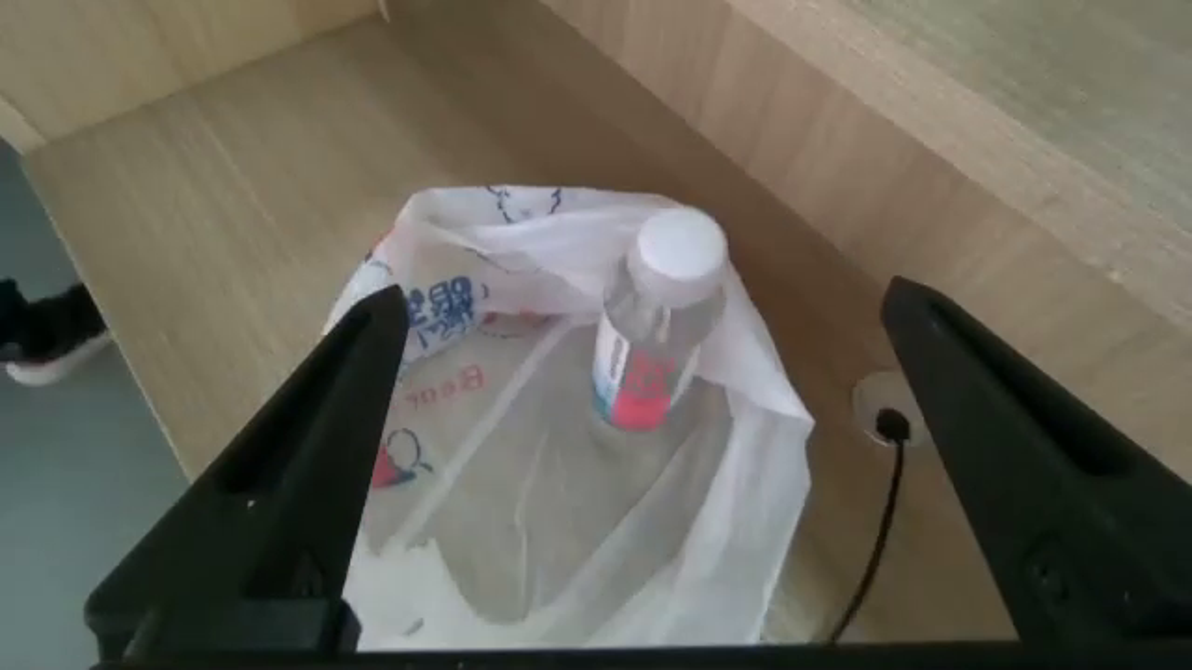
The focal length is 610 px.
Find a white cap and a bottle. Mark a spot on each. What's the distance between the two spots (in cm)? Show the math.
White cap: at (680, 250), depth: about 27.3 cm
Bottle: at (663, 296), depth: about 28.2 cm
Gap in the image plane: about 2.1 cm
Depth gap = 28.2 - 27.3 = 0.9 cm
Straight-line distance = sqrt(gap in the image plane^2 + depth gap^2) = sqrt(2.1^2 + 0.9^2) = 2.3 cm
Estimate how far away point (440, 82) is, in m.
0.537
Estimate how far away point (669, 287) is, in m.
0.276
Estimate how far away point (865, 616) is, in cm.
36.9
